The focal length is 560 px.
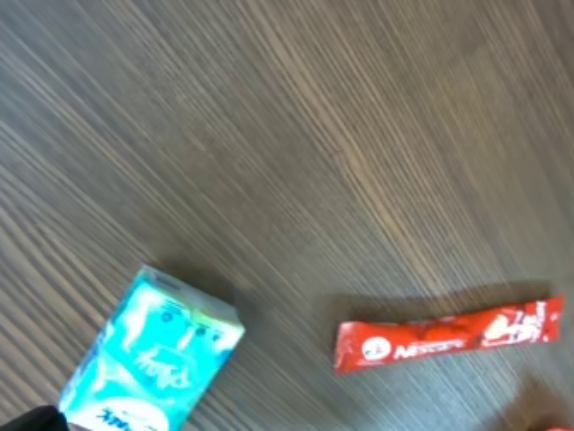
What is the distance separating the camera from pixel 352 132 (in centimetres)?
27.2

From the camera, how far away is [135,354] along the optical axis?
0.803 feet

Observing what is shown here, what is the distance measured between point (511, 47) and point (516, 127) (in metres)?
0.043

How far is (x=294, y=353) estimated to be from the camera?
299 mm

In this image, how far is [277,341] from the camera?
294 millimetres

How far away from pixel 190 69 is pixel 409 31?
10.5cm

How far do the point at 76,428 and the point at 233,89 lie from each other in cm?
18.0

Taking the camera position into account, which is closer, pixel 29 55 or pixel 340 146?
pixel 29 55

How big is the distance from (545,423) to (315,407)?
182 millimetres

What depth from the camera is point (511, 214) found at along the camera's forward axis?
0.311 metres

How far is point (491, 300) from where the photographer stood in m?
0.325

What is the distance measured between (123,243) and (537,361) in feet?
0.887

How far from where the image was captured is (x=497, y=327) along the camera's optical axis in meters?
0.318

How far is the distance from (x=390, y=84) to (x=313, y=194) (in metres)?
0.065

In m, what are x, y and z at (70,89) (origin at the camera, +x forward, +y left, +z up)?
(0.237, 0.086, 0.050)

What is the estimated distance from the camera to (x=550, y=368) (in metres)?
0.356

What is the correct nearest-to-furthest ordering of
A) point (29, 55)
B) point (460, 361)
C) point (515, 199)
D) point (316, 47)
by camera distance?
point (29, 55), point (316, 47), point (515, 199), point (460, 361)

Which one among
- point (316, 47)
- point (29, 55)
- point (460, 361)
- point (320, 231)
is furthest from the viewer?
point (460, 361)

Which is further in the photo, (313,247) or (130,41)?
(313,247)

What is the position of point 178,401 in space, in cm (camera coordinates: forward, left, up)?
(25.5, 4.9, -8.4)

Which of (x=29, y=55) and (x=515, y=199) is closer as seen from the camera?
(x=29, y=55)

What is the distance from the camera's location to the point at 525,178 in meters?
0.307

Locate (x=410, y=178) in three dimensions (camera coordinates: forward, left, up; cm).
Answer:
(28.8, -6.6, 1.9)
